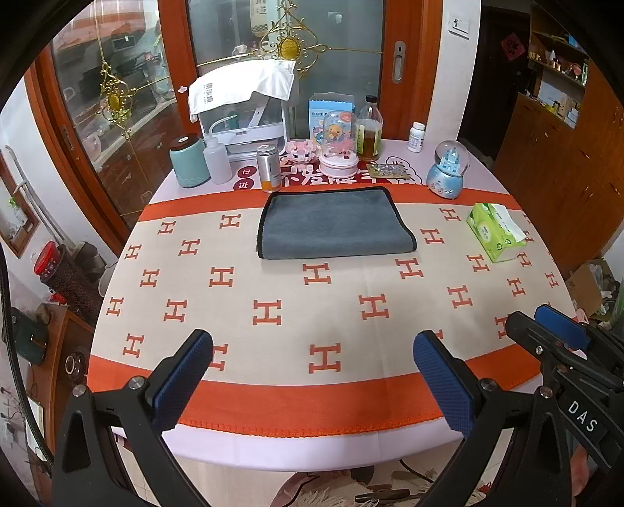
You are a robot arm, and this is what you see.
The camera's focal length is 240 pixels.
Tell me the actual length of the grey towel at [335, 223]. ~297 mm
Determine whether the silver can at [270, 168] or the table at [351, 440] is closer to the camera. the table
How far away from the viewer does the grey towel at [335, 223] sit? ~479 mm
